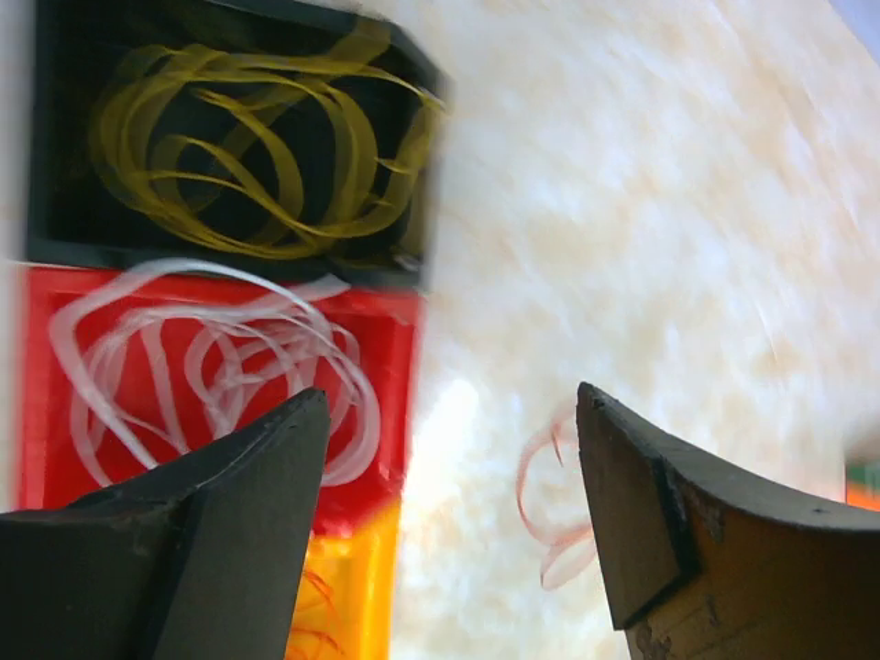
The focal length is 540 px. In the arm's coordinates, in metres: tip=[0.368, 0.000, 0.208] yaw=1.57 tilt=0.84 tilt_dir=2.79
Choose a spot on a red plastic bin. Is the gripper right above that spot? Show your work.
Red plastic bin: pixel (355, 312)
Spot straight below the gripper: (353, 341)
Error right in the picture ≈ -0.007 m
Error up in the picture ≈ 0.018 m
Picture right, in the arm's axes = (cos(yaw), sin(yaw)) = (cos(1.57), sin(1.57)) = (0.001, 1.000)
Picture up, in the arm's axes = (-sin(yaw), cos(yaw)) = (-1.000, 0.001)
Move = error right × picture right + error up × picture up = -0.007 × (0.001, 1.000) + 0.018 × (-1.000, 0.001) = (-0.018, -0.007) m
New position = tip + move = (0.368, 0.000) + (-0.018, -0.007) = (0.350, -0.007) m
Length of the move = √((-0.018)² + (-0.007)²) = 0.019 m
Lined up (within 0.02 m)? 0.019 < 0.02, so yes
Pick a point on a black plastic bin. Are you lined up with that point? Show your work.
Black plastic bin: pixel (80, 226)
Spot straight below the gripper: (353, 341)
Error right in the picture ≈ -0.120 m
Error up in the picture ≈ 0.057 m
Picture right, in the arm's axes = (cos(yaw), sin(yaw)) = (cos(1.57), sin(1.57)) = (0.001, 1.000)
Picture up, in the arm's axes = (-sin(yaw), cos(yaw)) = (-1.000, 0.001)
Move = error right × picture right + error up × picture up = -0.120 × (0.001, 1.000) + 0.057 × (-1.000, 0.001) = (-0.057, -0.120) m
New position = tip + move = (0.368, 0.000) + (-0.057, -0.120) = (0.311, -0.120) m
Length of the move = √((-0.057)² + (-0.120)²) = 0.133 m
Lined up (within 0.02 m)? 0.133 ≥ 0.02, so no
